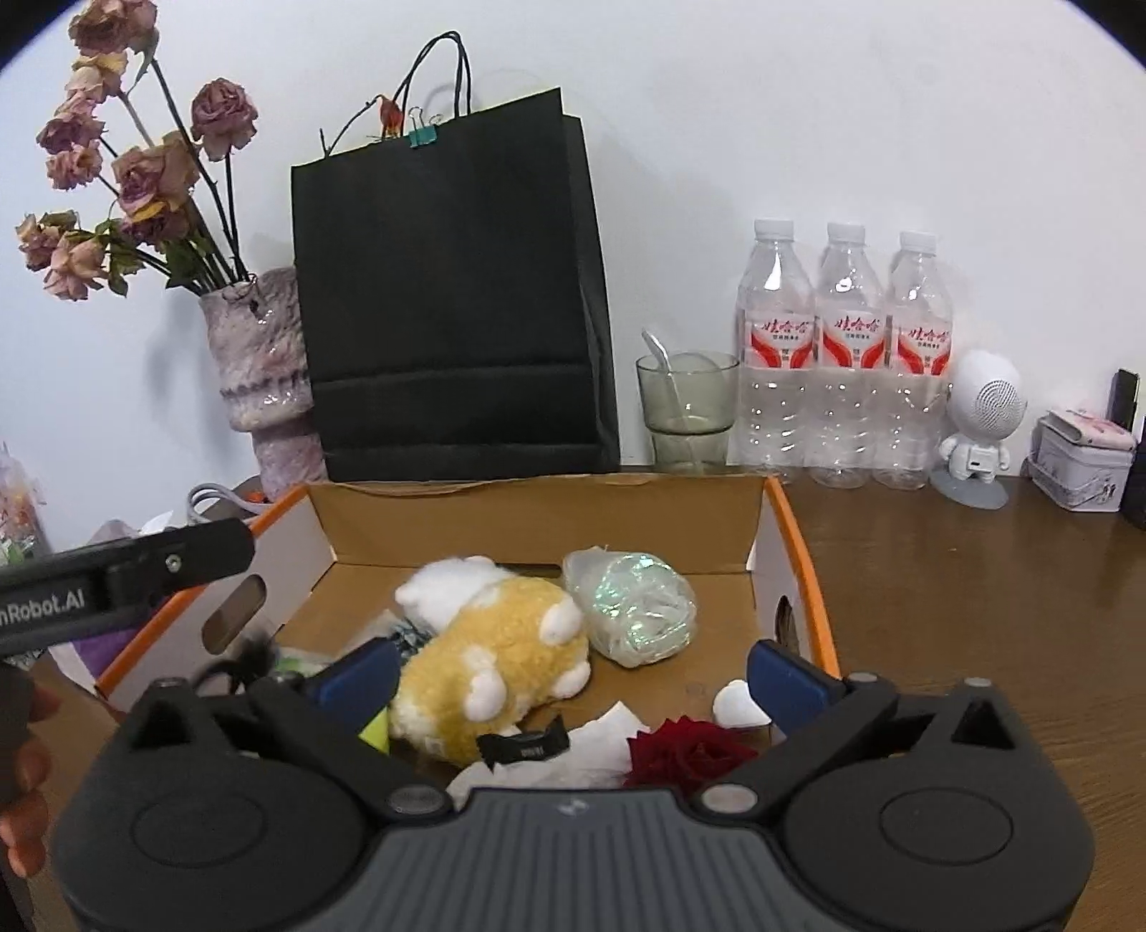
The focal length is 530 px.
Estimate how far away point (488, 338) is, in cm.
37.2
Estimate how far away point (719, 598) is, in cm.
31.4
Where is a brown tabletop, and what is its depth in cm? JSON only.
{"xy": [966, 573], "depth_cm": 30.3}
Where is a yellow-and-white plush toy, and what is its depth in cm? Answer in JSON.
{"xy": [486, 667], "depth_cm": 21.0}
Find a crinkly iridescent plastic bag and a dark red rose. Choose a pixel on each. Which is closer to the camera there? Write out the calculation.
Crinkly iridescent plastic bag: pixel (634, 605), depth ≈ 25.4 cm
Dark red rose: pixel (685, 761), depth ≈ 18.2 cm
Compare the depths: 18.2 < 25.4
Closer to the camera: dark red rose
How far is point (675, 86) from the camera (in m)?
0.34
